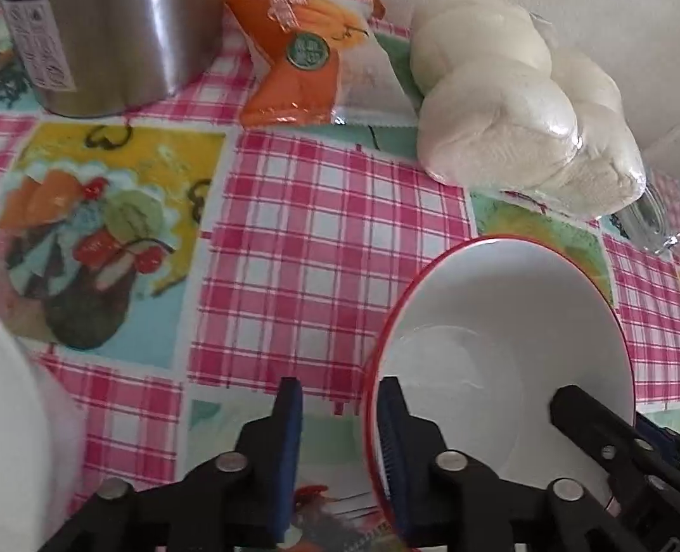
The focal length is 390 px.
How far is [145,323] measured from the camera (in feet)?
0.460

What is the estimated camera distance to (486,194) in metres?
0.207

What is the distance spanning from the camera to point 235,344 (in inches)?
5.78

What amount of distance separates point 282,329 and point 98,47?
15.5 centimetres

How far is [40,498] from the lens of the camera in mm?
61

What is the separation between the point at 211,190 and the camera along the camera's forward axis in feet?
0.546

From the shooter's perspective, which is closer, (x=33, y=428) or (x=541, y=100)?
(x=33, y=428)

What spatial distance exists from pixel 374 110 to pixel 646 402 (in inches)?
10.06

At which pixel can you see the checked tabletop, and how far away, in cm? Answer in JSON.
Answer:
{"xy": [274, 235], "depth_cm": 16.6}

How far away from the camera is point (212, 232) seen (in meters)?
0.160

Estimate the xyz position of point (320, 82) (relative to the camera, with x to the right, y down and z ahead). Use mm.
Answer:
(-9, -90, 165)

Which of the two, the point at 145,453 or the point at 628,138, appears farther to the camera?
the point at 628,138

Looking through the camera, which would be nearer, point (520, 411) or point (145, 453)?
point (145, 453)

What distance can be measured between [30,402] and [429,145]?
182 millimetres

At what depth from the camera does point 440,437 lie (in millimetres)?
85

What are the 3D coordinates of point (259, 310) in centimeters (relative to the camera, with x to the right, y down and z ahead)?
(-3.2, 1.4, 15.3)

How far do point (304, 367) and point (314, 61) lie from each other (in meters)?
0.135

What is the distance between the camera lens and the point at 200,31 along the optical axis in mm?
166

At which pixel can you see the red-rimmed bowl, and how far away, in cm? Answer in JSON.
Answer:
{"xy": [501, 361], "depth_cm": 16.1}
